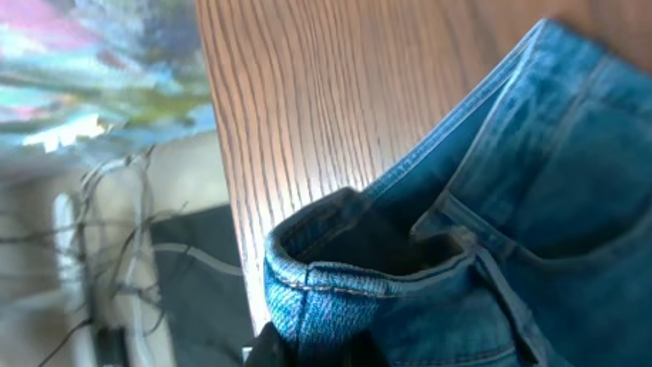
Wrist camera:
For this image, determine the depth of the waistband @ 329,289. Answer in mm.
82 millimeters

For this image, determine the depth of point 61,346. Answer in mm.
1601 millimeters

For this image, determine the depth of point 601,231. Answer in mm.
249 millimeters

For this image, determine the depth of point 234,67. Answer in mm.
345 millimeters

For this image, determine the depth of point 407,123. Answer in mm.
299 millimeters

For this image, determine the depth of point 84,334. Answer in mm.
1533 millimeters

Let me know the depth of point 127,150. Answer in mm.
1341 millimeters

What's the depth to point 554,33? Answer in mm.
258 millimeters

